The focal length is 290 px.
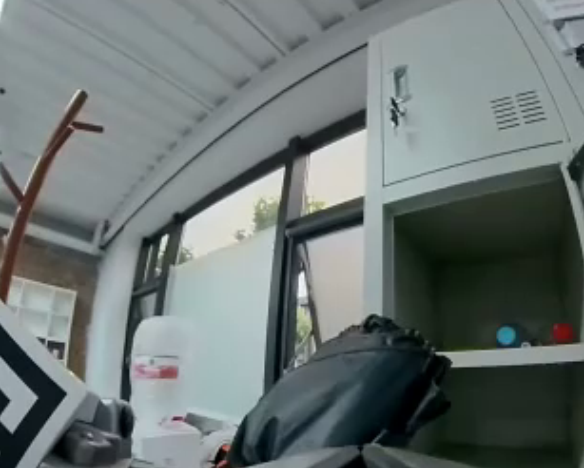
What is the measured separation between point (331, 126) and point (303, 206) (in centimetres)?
57.9

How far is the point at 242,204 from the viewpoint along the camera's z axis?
234.9cm

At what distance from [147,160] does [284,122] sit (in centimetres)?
158.4

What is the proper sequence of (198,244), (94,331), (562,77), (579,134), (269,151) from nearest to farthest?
(579,134) → (562,77) → (269,151) → (198,244) → (94,331)

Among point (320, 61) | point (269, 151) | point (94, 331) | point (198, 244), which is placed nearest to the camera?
point (320, 61)

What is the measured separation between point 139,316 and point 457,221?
11.432 ft

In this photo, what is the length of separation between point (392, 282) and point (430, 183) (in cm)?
14.6

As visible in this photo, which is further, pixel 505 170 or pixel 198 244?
pixel 198 244

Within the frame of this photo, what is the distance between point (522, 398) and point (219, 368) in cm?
178.8

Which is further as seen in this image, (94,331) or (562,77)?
(94,331)

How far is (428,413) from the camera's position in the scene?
12.6 cm

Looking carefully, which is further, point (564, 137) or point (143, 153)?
point (143, 153)

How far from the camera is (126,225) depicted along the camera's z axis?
138.81 inches

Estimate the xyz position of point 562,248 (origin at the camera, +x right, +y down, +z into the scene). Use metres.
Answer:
(0.511, -0.002, 0.407)

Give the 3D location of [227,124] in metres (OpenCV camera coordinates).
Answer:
(-0.462, -0.767, 2.081)

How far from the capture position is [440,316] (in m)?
0.622

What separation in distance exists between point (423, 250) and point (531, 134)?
332mm

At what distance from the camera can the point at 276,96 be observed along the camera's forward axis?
1798 mm

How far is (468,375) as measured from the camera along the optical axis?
53.2 cm

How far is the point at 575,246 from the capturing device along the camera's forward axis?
0.304 metres

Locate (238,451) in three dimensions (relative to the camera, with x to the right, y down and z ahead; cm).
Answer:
(-4.0, 13.1, 14.9)

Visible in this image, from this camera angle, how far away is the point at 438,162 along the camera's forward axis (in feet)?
1.215

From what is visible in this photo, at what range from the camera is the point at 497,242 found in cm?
48.4
